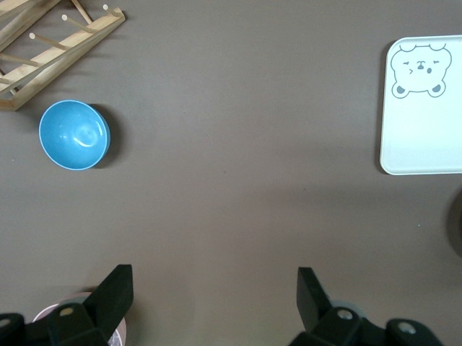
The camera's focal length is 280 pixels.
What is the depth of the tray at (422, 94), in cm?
54.6
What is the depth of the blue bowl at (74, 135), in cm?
56.0
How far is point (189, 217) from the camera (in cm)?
61.2
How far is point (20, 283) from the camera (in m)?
0.652
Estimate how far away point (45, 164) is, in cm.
60.0
